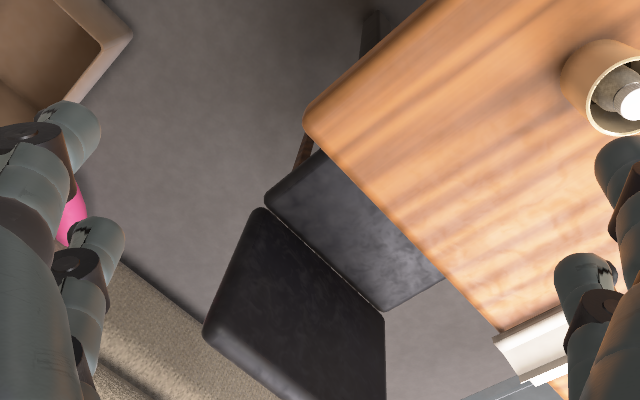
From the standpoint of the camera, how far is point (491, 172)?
630mm

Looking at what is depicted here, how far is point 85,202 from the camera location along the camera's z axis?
1684mm

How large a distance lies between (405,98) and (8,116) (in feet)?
4.369

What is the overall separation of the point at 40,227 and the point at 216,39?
4.483 feet

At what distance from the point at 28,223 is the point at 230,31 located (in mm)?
1353

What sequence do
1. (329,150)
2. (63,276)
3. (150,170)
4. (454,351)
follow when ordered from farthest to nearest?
(454,351) → (150,170) → (329,150) → (63,276)

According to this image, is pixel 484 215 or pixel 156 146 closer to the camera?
pixel 484 215

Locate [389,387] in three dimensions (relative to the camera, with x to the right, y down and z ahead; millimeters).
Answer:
(300, 809, 2022)

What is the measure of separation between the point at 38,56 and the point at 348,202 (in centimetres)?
108.9

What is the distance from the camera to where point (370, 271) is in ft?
3.621

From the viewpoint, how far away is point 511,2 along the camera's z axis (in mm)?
524

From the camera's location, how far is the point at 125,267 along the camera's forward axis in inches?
69.24

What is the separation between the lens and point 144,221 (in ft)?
5.578

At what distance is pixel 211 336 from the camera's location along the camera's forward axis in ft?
2.370

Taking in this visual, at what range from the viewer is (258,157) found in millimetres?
1521

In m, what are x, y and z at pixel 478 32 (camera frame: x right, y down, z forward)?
(0.184, -0.194, 0.543)

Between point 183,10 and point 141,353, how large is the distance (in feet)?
3.669

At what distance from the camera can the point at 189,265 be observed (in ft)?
5.857

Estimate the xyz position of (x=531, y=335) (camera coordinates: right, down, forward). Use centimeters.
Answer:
(33.9, 21.7, 75.2)

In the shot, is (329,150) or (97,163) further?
(97,163)

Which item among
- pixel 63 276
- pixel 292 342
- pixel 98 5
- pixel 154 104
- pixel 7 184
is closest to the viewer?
pixel 7 184

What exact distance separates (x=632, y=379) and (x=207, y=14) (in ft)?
4.629

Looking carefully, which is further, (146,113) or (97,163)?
(97,163)
